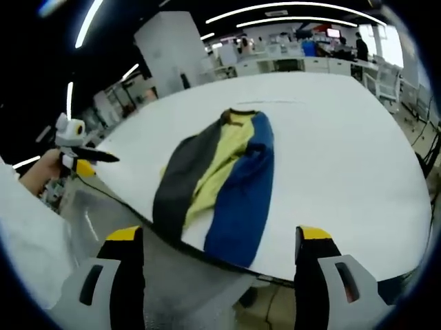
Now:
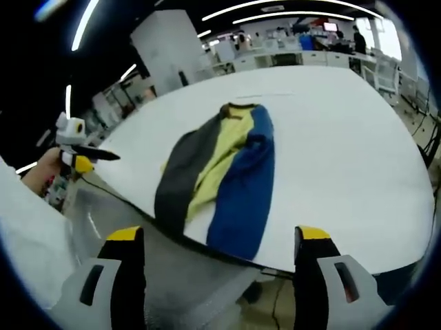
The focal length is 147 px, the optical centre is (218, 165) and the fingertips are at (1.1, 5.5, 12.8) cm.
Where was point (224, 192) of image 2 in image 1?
[223, 200]
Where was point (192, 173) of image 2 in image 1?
[192, 179]
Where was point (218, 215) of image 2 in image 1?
[216, 223]
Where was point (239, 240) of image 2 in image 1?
[236, 247]
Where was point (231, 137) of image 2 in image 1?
[231, 145]
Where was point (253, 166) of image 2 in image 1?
[253, 174]
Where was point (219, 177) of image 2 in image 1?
[218, 184]
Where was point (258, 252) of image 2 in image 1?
[254, 260]
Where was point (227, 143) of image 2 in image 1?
[227, 150]
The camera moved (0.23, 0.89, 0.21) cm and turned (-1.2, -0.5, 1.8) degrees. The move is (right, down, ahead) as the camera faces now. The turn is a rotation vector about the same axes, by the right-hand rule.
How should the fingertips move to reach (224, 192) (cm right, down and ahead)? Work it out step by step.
Match in image 1: (223, 200)
Lens distortion: small
Without the rotation = (223, 200) rotated by (1.2, 0.5, -1.8) degrees = (225, 197)
Shift in y = 197 - 192 = 5 px, too small to triangulate
Depth ≈ 27.1 cm
Right of the camera ≈ 1.2 cm
Down from the camera ≈ 5.1 cm
Offset = (right, down, depth) - fingertips = (1.2, 5.1, 27.1) - (1.1, 5.5, 12.8) = (0.1, -0.4, 14.3) cm
Between the fingers? no
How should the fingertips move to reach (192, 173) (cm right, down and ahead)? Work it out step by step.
Match in image 1: (192, 179)
Lens distortion: small
Without the rotation = (192, 179) rotated by (1.2, 0.5, -1.8) degrees = (194, 177)
Shift in y = 177 - 173 = 4 px, too small to triangulate
Depth ≈ 32.2 cm
Right of the camera = (x - centre x) × depth / focal length = (192 - 218) × 32.2 / 147 = -5.7 cm
Down from the camera = (y - centre y) × depth / focal length = (173 - 165) × 32.2 / 147 = 1.8 cm
Offset = (right, down, depth) - fingertips = (-5.7, 1.8, 32.2) - (1.1, 5.5, 12.8) = (-6.8, -3.7, 19.4) cm
Between the fingers? no
